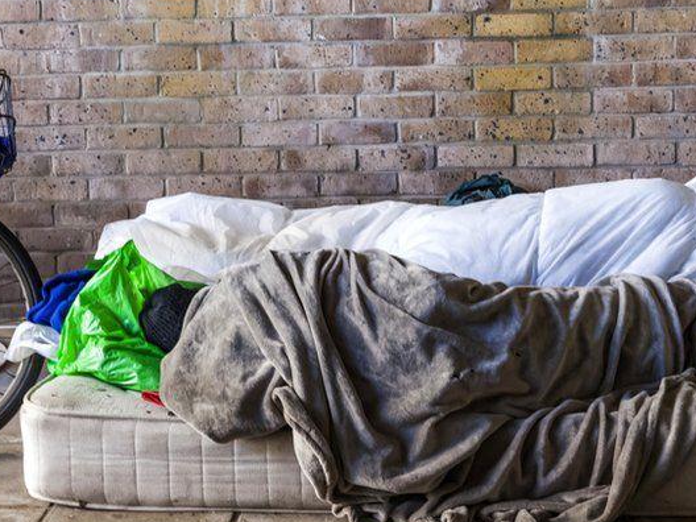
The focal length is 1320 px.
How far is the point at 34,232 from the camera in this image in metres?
4.30

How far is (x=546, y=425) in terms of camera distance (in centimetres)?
272

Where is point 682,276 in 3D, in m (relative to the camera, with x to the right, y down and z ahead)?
(0.78, 0.04, 3.05)

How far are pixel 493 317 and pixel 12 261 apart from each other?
53.4 inches

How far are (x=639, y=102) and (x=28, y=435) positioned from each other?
2.10m

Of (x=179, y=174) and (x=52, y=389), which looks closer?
(x=52, y=389)

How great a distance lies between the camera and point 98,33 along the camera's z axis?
13.5 feet

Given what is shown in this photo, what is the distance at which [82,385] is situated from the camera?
9.89 ft

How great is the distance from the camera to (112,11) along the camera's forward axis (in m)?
4.09

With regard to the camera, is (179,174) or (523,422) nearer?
(523,422)

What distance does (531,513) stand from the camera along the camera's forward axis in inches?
104

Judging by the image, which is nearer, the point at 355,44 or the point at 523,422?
the point at 523,422

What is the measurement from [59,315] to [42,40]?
120cm

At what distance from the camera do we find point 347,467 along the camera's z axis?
107 inches

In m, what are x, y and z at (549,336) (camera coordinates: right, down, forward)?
(0.43, 0.16, 2.81)

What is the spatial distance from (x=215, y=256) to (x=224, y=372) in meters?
0.57

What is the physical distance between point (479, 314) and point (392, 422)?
29 centimetres

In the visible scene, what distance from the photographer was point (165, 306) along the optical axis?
10.1 feet

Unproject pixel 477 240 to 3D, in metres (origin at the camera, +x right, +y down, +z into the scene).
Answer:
(0.31, -0.05, 3.14)

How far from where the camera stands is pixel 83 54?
4133 mm

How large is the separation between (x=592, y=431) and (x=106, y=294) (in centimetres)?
122
